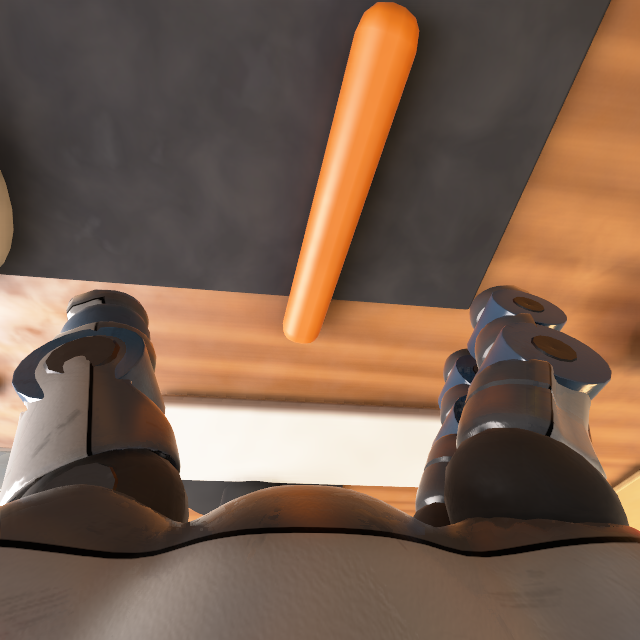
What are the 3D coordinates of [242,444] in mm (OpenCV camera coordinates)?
(-95, 152, 349)

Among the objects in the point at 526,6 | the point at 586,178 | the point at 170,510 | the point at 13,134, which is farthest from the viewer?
the point at 586,178

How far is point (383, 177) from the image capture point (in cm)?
19.7

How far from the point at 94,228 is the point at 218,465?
0.307 m

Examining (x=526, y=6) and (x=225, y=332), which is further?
(x=225, y=332)

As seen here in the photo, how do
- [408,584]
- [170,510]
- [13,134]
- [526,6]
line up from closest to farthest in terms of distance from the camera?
[408,584]
[170,510]
[526,6]
[13,134]

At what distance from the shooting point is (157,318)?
27.0cm

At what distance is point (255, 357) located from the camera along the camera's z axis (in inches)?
11.77

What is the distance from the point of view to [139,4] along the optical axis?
5.88 inches

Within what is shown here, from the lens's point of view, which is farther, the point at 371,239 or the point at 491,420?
the point at 371,239

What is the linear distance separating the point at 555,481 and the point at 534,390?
0.76 inches

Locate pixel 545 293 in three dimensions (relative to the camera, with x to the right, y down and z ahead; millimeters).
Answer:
(206, -24, 261)

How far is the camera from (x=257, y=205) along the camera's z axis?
20.6 centimetres

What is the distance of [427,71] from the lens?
0.546 feet

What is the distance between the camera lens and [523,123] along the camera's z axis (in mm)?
181

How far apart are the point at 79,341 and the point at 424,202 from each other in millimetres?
212

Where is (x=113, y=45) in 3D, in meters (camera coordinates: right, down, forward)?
(-0.114, -0.152, 0.158)

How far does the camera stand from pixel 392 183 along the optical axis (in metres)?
0.200

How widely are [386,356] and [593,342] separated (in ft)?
0.700

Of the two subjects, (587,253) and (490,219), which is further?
(587,253)

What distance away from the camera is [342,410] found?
32.8 cm

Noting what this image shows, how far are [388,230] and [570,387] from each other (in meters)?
0.177

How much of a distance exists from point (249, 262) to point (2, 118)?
0.550ft
